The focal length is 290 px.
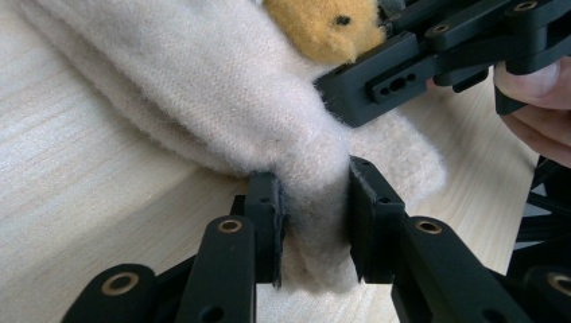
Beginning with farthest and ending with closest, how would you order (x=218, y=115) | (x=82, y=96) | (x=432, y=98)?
1. (x=432, y=98)
2. (x=82, y=96)
3. (x=218, y=115)

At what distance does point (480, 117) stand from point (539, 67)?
0.145m

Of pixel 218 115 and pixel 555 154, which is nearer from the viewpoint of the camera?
pixel 218 115

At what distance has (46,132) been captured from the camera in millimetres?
90

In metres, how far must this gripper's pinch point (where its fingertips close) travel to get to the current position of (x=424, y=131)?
0.105

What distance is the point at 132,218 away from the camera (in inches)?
3.72

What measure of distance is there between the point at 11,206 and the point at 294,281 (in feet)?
0.306

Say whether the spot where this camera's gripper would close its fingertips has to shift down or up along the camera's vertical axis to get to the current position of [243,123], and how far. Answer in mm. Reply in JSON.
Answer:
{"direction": "up", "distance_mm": 17}

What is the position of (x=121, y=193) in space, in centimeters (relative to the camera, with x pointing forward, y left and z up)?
(9.5, 5.4, -1.0)

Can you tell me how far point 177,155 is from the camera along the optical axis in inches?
4.05

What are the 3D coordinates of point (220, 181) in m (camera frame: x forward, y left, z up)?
(0.106, 0.024, -0.007)

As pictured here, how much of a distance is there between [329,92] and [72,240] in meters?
0.096

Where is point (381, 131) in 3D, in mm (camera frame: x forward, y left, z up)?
(117, -38, 12)

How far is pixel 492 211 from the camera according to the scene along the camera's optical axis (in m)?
0.192

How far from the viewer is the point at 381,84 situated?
0.341 ft

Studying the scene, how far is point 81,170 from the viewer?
9.1 centimetres

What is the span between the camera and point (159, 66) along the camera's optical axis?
0.236 ft

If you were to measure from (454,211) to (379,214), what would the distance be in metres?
0.135

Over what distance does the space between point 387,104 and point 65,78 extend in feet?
0.368

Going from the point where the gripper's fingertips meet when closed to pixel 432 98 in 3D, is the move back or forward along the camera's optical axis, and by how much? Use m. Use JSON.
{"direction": "forward", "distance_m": 0.080}

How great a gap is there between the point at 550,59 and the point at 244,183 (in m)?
0.105

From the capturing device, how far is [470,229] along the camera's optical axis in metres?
0.176

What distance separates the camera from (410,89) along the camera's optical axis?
107 millimetres

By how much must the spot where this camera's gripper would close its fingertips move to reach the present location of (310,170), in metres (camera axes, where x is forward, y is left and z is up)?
(-0.033, 0.003, 0.005)

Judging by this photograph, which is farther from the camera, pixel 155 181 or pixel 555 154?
pixel 555 154

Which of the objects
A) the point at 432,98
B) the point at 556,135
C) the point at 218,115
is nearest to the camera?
the point at 218,115

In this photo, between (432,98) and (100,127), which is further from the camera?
(432,98)
